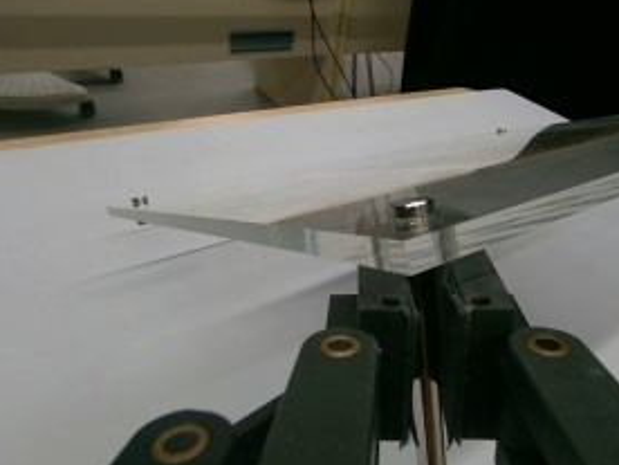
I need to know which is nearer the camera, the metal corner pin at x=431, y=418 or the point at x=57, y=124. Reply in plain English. Between the metal corner pin at x=431, y=418 and the point at x=57, y=124, the lens is nearest to the metal corner pin at x=431, y=418.
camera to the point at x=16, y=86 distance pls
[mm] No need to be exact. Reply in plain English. Looking through the camera, the point at x=16, y=86 is about 1645 millimetres away.
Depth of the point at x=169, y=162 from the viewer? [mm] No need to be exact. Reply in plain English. The distance between the lens and the point at x=169, y=162 is 405 millimetres.
